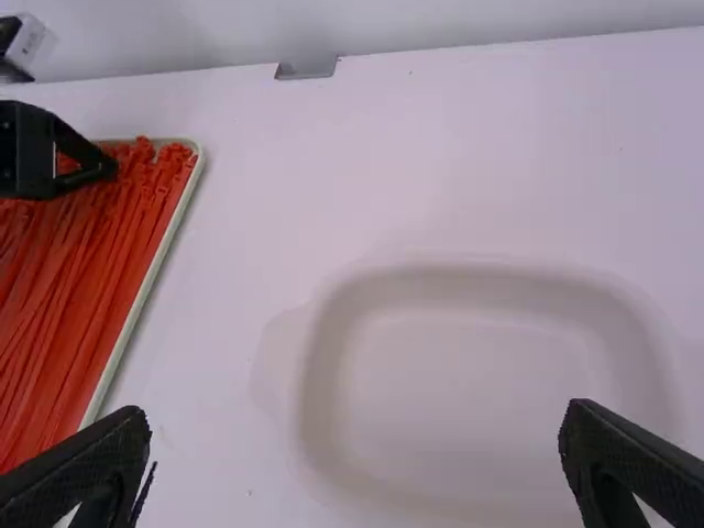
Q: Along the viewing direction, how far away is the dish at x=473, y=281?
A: 26.3cm
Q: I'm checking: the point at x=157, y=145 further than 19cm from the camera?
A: yes
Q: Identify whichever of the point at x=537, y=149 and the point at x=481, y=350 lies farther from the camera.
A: the point at x=537, y=149
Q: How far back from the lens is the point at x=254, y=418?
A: 27.0cm
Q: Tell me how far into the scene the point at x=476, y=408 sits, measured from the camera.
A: 24.6cm
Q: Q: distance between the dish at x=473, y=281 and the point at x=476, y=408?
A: 7.4cm
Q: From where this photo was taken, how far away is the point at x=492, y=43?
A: 42.2cm
